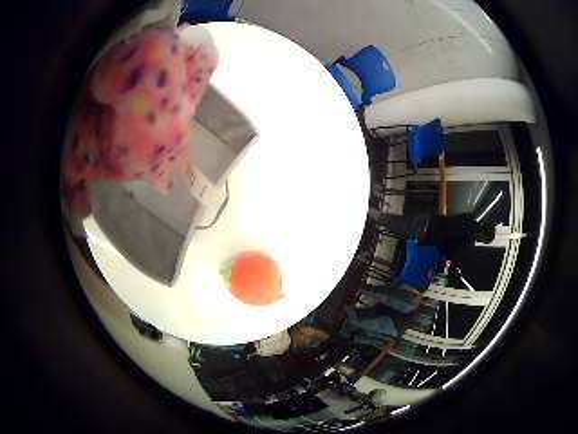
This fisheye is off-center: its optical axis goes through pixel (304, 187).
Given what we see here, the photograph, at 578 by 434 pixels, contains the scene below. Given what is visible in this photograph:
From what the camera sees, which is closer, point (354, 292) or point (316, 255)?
point (316, 255)

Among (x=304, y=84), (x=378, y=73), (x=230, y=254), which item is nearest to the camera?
(x=230, y=254)

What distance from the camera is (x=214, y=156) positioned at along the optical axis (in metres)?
0.241

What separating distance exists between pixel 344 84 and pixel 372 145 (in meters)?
1.366

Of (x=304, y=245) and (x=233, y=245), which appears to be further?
(x=304, y=245)

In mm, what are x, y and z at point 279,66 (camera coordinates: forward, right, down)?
(321, -81, -367)

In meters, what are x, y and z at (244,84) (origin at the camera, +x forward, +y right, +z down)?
(0.270, -0.154, -0.256)

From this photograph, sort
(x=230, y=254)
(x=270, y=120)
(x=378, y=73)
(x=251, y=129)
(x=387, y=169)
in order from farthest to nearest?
(x=387, y=169) > (x=378, y=73) > (x=270, y=120) > (x=230, y=254) > (x=251, y=129)

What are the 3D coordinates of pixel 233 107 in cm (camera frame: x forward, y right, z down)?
(13.1, -8.3, -9.0)

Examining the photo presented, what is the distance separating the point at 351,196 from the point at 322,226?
6.83 inches

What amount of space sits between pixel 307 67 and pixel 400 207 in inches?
103.41

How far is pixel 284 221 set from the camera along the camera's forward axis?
1.128 feet

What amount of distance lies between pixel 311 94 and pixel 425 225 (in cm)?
149.1

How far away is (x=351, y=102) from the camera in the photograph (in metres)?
1.016

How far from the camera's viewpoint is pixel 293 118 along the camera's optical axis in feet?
1.162

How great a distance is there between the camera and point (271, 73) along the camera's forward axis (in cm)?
31.0

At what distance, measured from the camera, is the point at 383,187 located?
7.377 ft

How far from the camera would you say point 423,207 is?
76.29 inches

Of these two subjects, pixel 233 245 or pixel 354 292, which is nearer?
pixel 233 245

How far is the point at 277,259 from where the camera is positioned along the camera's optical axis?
13.10 inches

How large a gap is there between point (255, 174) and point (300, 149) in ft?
0.475

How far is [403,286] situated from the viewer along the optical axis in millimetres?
1216

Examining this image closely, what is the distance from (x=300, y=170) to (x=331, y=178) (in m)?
0.121
